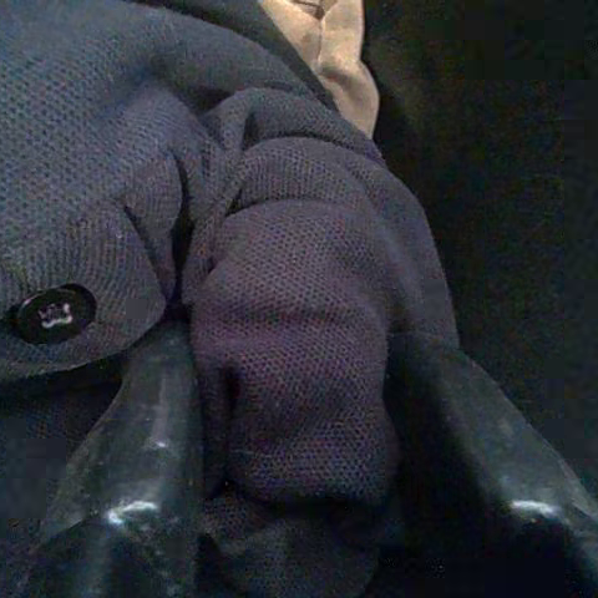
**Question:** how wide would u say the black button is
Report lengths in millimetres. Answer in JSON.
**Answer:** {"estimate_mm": 12}

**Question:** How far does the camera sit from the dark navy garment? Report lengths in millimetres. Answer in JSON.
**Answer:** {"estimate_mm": 74}

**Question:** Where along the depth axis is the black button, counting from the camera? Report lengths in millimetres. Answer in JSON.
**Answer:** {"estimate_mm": 72}

